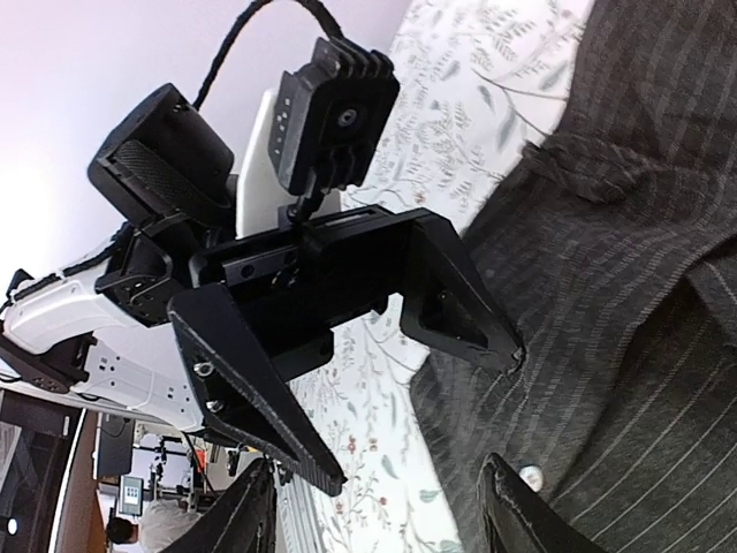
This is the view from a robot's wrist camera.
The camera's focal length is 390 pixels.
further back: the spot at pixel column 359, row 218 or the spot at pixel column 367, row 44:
the spot at pixel column 367, row 44
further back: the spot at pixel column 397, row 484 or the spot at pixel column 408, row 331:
the spot at pixel column 397, row 484
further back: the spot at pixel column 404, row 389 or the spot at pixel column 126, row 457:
the spot at pixel column 126, row 457
